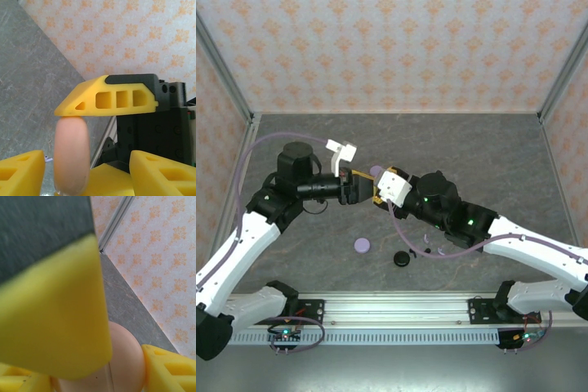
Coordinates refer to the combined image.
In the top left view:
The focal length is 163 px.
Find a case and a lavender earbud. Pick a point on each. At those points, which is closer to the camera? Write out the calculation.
Case: pixel (71, 155), depth ≈ 8.2 cm
Lavender earbud: pixel (49, 159), depth ≈ 42.3 cm
Comparison: 8.2 < 42.3
Closer to the camera: case
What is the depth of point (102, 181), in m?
0.113
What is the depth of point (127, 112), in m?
0.103
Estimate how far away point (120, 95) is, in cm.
10.8
